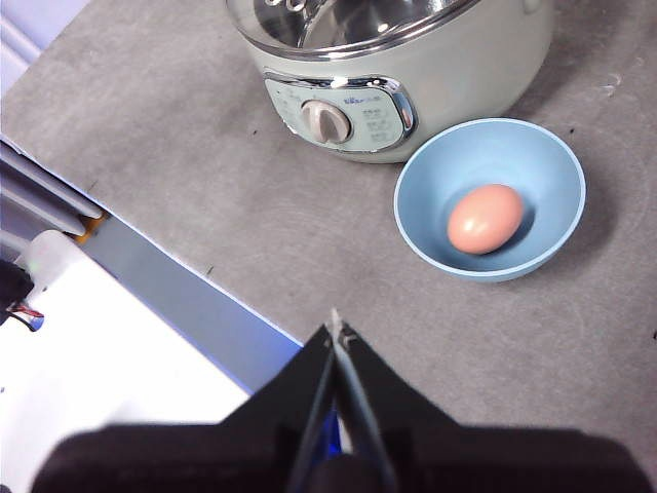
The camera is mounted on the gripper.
the surface at column 630, row 336-the surface at column 47, row 252 closer to camera: the surface at column 630, row 336
the surface at column 207, row 350 z distance from camera: 41.5 cm
the plate at column 420, row 204 camera distance: 35.2 cm
distance from camera to the brown egg at column 484, row 220: 32.1 cm
estimated depth of the surface at column 320, row 58: 30.5 cm
d(the brown egg at column 484, row 220, the plate at column 420, row 204): 5.1 cm
